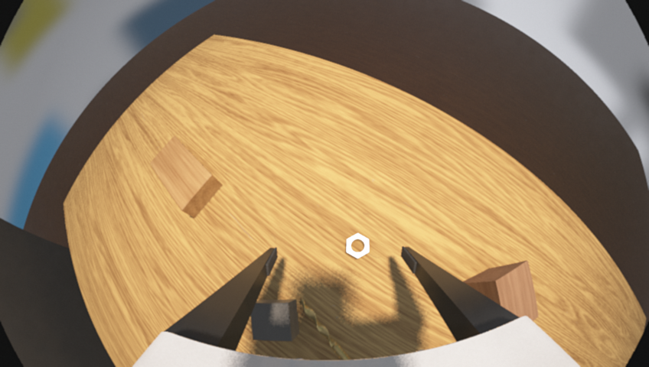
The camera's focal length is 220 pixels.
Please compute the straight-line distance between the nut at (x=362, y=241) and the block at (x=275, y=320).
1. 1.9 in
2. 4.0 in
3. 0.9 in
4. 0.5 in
2
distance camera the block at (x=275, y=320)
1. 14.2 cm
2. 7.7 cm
1
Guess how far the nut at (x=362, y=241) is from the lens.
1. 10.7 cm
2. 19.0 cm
2
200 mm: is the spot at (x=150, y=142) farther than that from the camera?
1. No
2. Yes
2
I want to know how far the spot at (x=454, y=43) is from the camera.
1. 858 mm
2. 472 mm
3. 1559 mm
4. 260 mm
3
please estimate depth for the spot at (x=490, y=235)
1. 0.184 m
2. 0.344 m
1
